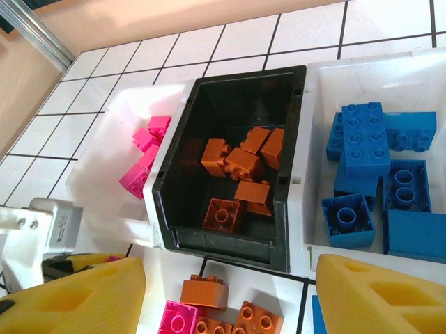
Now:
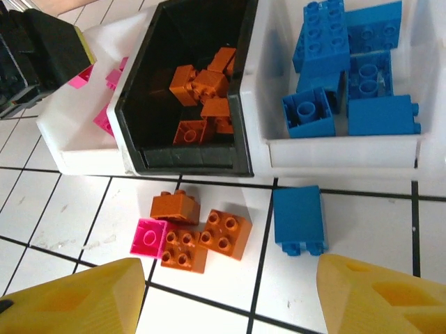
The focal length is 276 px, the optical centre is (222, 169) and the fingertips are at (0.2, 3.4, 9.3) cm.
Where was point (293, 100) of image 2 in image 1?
[332, 203]
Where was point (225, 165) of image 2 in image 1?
[262, 259]
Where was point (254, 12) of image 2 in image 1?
[298, 112]
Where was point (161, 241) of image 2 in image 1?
[191, 330]
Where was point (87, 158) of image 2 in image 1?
[112, 225]
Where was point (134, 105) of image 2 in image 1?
[170, 184]
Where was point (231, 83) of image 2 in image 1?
[277, 187]
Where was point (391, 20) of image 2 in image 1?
[426, 130]
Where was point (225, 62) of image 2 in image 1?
[259, 143]
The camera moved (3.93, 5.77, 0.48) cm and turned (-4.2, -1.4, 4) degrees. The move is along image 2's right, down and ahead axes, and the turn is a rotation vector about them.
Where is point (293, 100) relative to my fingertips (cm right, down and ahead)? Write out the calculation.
Same point in image 1: (332, 203)
Lens distortion: small
Corrected for the turn = (332, 203) rotated by (4.2, 1.4, -4) degrees = (341, 175)
Disparity in y = 175 - 100 = 75 px
Pixels from centre = 175 - 169 = 6 px
Depth = (focal length * move down - pixels from centre * move ahead) / disparity = (276 * 5.77 - 6 * 0.48) / 75 = (1592.52 - 2.88) / 75 = 1589.64 / 75 = 21.2 cm
Right of the camera = (x - centre x) * depth / focal length = (293 - 222) * 21.2 / 276 = 5.5 cm
Down from the camera = (y - centre y) * depth / focal length = (100 - 169) * 21.2 / 276 = -5.3 cm
From the fingertips = (right, down, depth) - fingertips = (5.5, -5.3, 21.2) - (0.2, 3.4, 9.3) = (5.3, -8.7, 11.9) cm
If I closed now, would that point be between the fingertips? no
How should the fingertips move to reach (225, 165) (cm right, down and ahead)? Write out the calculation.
Same point in image 1: (262, 259)
Lens distortion: small
Corrected for the turn = (262, 259) rotated by (4.2, 1.4, -4) degrees = (273, 234)
Disparity in y = 234 - 165 = 69 px
Pixels from centre = 234 - 169 = 65 px
Depth = (focal length * move down - pixels from centre * move ahead) / disparity = (276 * 5.77 - 65 * 0.48) / 69 = (1592.52 - 31.2) / 69 = 1561.32 / 69 = 22.6 cm
Right of the camera = (x - centre x) * depth / focal length = (225 - 222) * 22.6 / 276 = 0.2 cm
Down from the camera = (y - centre y) * depth / focal length = (165 - 169) * 22.6 / 276 = -0.3 cm
From the fingertips = (right, down, depth) - fingertips = (0.2, -0.3, 22.6) - (0.2, 3.4, 9.3) = (0.0, -3.7, 13.3) cm
If I closed now, would that point be between the fingertips? no
